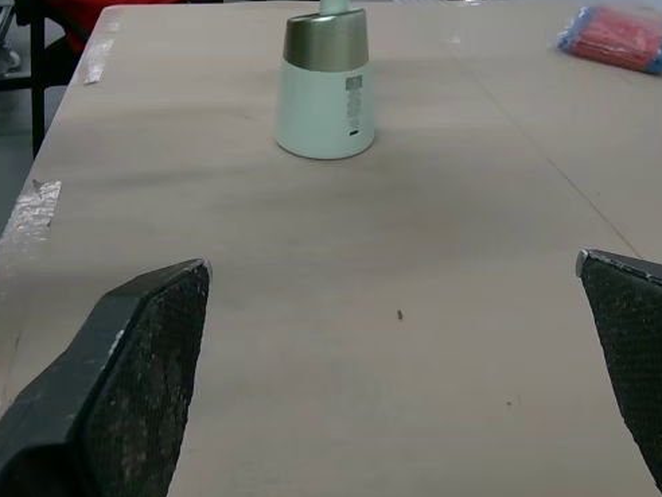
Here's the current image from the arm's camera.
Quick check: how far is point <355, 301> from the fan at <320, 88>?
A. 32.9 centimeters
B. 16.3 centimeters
B
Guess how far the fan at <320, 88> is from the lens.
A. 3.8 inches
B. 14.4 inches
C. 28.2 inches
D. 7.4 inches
B
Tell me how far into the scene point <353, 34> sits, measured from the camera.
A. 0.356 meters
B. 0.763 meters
A
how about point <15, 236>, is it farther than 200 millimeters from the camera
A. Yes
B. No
A
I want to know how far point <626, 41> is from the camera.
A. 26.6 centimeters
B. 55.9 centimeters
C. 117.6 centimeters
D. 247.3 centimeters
B
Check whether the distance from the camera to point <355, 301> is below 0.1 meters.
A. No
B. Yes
A
